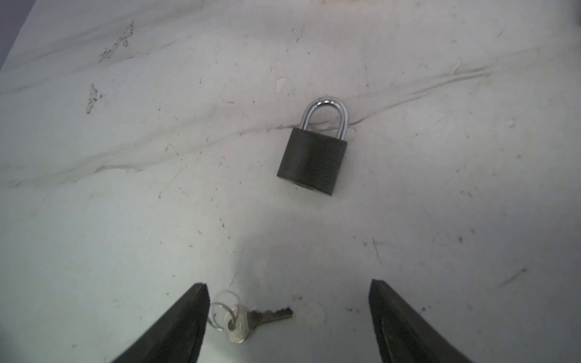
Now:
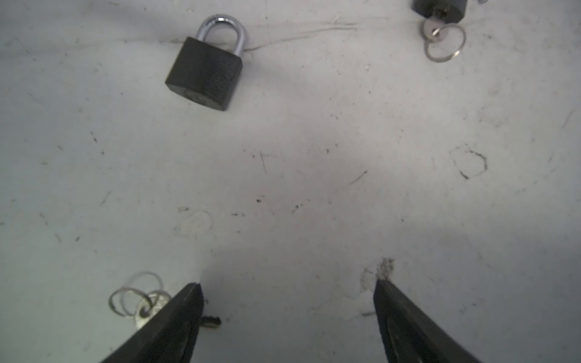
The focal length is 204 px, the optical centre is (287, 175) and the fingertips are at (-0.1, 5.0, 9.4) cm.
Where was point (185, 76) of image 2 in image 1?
[294, 169]
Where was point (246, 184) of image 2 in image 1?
[359, 277]
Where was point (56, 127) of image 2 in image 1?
[197, 215]
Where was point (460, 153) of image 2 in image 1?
out of view
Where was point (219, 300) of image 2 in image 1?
out of view
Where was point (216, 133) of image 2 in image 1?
[323, 218]
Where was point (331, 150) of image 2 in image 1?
[466, 238]
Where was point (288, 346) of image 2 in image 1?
out of view
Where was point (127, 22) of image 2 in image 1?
[241, 116]
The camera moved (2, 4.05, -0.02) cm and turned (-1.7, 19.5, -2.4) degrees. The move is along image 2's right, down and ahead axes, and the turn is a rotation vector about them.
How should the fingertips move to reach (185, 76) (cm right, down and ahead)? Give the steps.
In image 1: (294, 169)
Lens distortion: small
With the camera's turn undone = (294, 169) rotated by (1.7, -19.5, 2.4) degrees = (223, 161)
Disparity in y = 161 - 76 = 85 px
Pixels from centre = 161 - 175 = -14 px
Depth = (focal length * move down - pixels from centre * move ahead) / disparity = (204 * 4.05 - (-14) * (-0.02)) / 85 = (826.2 - 0.28) / 85 = 825.92 / 85 = 9.7 cm
Right of the camera ≈ -4.8 cm
Down from the camera ≈ -4.4 cm
Offset = (right, down, depth) - fingertips = (-4.8, -4.4, 9.7) - (-0.1, 5.0, 9.4) = (-4.7, -9.4, 0.3) cm
Between the fingers? no
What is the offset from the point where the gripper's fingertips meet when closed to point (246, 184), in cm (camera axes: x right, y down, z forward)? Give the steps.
In image 1: (359, 277)
Lens distortion: small
With the camera's turn undone = (359, 277) rotated by (1.7, -19.5, 2.4) degrees = (282, 266)
Disparity in y = 266 - 184 = 82 px
Pixels from centre = 266 - 175 = 91 px
Depth = (focal length * move down - pixels from centre * move ahead) / disparity = (204 * 4.05 - 91 * (-0.02)) / 82 = (826.2 - (-1.82)) / 82 = 828.02 / 82 = 10.1 cm
Right of the camera = (x - centre x) * depth / focal length = (246 - 287) * 10.1 / 204 = -2.0 cm
Down from the camera = (y - centre y) * depth / focal length = (184 - 175) * 10.1 / 204 = 0.4 cm
Offset = (right, down, depth) - fingertips = (-2.0, 0.4, 10.1) - (-0.1, 5.0, 9.4) = (-1.9, -4.6, 0.7) cm
Between the fingers? no
